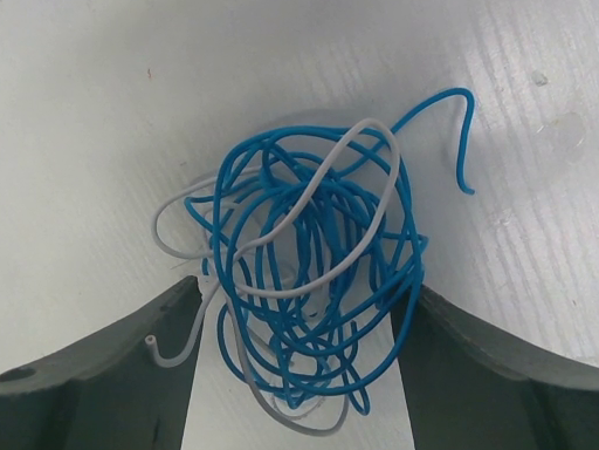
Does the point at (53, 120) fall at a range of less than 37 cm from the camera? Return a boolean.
True
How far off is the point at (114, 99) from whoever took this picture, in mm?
152 mm
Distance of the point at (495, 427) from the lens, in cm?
7.0 cm
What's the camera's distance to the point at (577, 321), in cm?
14.2 cm
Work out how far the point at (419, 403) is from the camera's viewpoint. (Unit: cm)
11.6 cm
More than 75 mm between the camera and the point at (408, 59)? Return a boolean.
True
